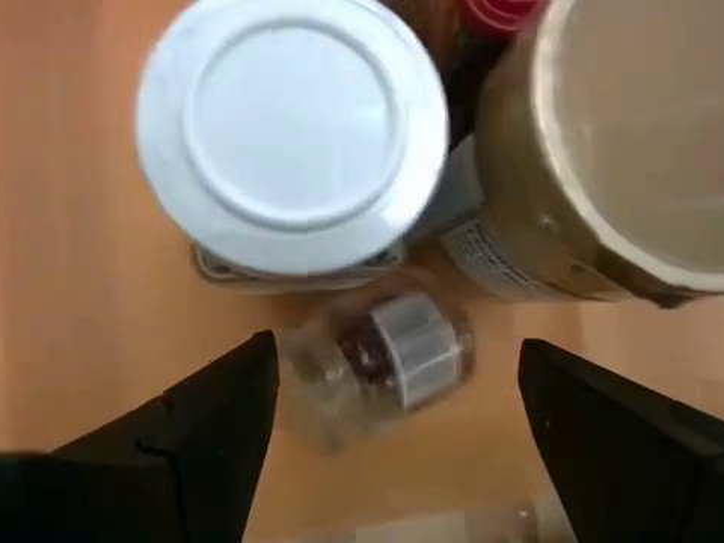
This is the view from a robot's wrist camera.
the spot at (x=388, y=208) camera distance = 75 mm
distance between the spot at (x=233, y=435) and the spot at (x=552, y=74) = 75 mm
measured distance the spot at (x=388, y=208) to the spot at (x=21, y=222) = 154 mm
camera range to the spot at (x=667, y=165) = 76 mm
estimated 3D distance, the spot at (x=667, y=165) to the spot at (x=246, y=50) = 66 mm
